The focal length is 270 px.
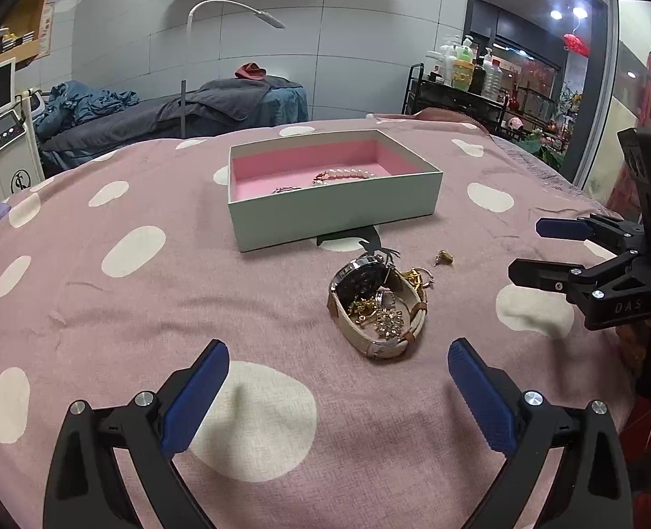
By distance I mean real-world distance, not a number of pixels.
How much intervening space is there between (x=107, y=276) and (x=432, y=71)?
3.823 ft

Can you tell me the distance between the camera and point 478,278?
0.644 feet

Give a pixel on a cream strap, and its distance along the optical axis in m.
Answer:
[358, 337], 0.149 m

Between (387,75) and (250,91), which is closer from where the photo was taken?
(250,91)

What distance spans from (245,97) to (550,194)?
2.954 ft

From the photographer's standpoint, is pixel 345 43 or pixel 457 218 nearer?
pixel 457 218

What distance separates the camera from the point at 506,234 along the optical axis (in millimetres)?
239

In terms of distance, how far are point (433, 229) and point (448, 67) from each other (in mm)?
950

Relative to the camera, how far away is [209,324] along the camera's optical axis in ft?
0.529

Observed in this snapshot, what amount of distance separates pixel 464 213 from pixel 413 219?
6.5 cm

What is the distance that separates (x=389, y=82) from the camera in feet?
3.886

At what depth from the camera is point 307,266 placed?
216 mm

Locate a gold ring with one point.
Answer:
(445,257)

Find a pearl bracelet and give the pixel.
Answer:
(349, 175)

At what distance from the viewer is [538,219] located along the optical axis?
0.857 ft

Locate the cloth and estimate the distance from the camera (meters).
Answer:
(115, 331), 0.144 meters

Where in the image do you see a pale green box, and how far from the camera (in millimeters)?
(338, 217), 239 millimeters

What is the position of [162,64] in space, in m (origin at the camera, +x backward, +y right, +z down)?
(-1.205, -1.097, -1.312)

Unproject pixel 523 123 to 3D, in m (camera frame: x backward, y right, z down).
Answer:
(-3.172, 3.229, -2.328)

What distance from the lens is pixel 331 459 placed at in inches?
3.98

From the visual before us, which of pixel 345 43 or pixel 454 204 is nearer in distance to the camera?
pixel 454 204

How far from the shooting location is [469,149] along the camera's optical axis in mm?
421
